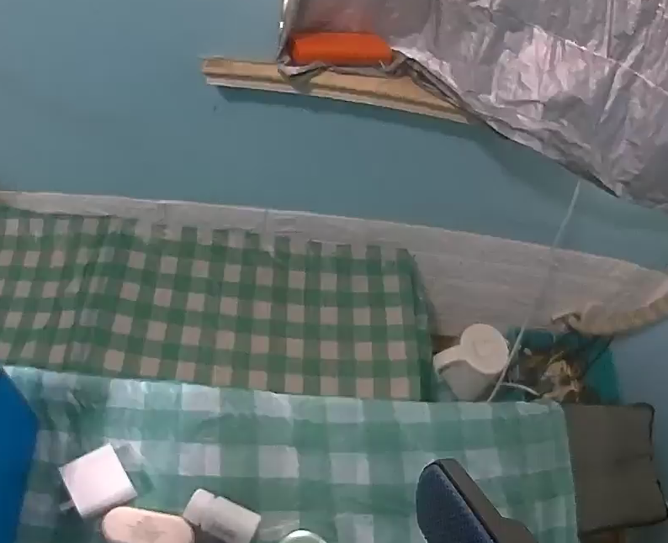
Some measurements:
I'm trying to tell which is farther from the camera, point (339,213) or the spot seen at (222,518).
point (339,213)
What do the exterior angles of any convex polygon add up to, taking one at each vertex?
360 degrees
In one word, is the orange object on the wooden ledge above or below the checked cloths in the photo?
Above
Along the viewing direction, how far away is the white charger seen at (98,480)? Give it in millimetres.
360 millimetres
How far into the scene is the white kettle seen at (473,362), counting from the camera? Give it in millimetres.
1079 millimetres
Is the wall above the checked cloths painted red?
No, it's blue.
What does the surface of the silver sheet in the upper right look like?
It looks shiny and crinkled, like foil.
